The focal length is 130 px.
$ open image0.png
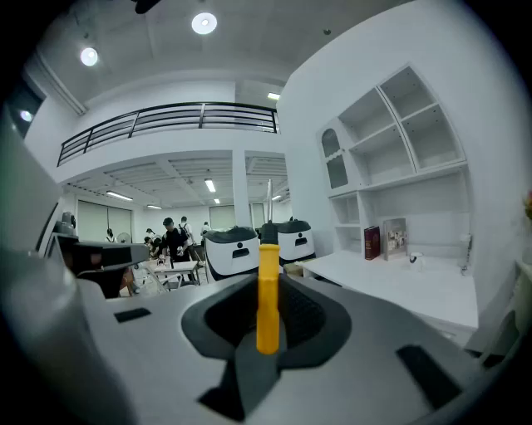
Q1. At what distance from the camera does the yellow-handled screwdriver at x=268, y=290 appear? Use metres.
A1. It's 0.10 meters away.

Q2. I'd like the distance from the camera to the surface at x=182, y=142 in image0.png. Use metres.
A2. 1.68 meters, roughly.

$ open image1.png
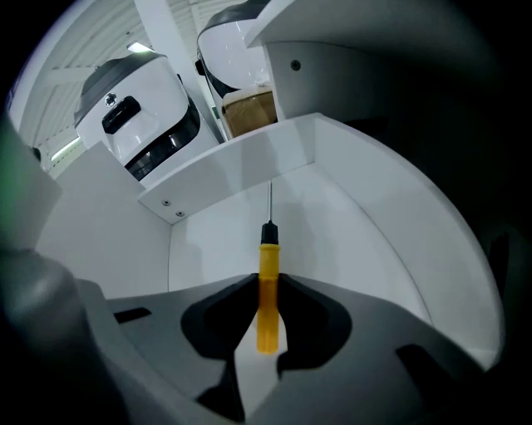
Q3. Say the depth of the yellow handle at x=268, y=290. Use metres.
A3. 0.10 meters from the camera.

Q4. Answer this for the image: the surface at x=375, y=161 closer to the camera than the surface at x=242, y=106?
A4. yep

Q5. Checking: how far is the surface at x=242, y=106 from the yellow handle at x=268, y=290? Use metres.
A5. 0.31 meters

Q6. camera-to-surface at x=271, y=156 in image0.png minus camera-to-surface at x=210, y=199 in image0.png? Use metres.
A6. Estimated -2.37 meters.

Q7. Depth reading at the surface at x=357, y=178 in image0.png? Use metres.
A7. Depth: 0.79 meters.

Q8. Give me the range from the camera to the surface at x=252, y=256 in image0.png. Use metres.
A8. 1.20 meters.

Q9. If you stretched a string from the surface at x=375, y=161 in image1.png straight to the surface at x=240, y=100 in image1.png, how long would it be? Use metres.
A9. Around 0.26 meters.

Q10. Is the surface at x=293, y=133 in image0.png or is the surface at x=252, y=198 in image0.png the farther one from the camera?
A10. the surface at x=252, y=198 in image0.png

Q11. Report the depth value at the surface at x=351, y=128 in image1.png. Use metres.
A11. The surface at x=351, y=128 in image1.png sits about 0.11 meters away.

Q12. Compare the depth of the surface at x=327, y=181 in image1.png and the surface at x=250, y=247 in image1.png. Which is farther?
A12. I think the surface at x=327, y=181 in image1.png.

